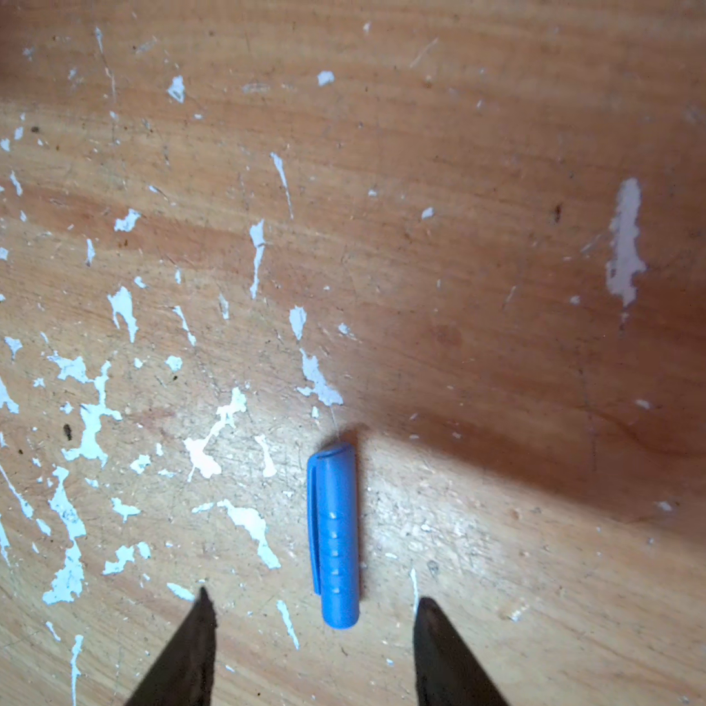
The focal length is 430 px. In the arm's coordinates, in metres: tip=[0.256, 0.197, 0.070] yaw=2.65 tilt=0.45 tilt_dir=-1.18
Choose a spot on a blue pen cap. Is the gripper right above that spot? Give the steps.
Blue pen cap: pixel (331, 466)
Where the gripper would land: (364, 513)
Error right in the picture ≈ -0.009 m
Error up in the picture ≈ 0.015 m
Picture right, in the arm's axes = (cos(yaw), sin(yaw)) = (cos(2.65), sin(2.65)) = (-0.882, 0.472)
Picture up, in the arm's axes = (-sin(yaw), cos(yaw)) = (-0.472, -0.882)
Move = error right · picture right + error up · picture up = -0.009 · (-0.882, 0.472) + 0.015 · (-0.472, -0.882) = (0.001, -0.017) m
New position = tip + move = (0.256, 0.197) + (0.001, -0.017) = (0.257, 0.180) m
Distance to move = √(0.001² + (-0.017)²) = 0.017 m
Lined up (within 0.02 m)? 0.017 < 0.02, so yes
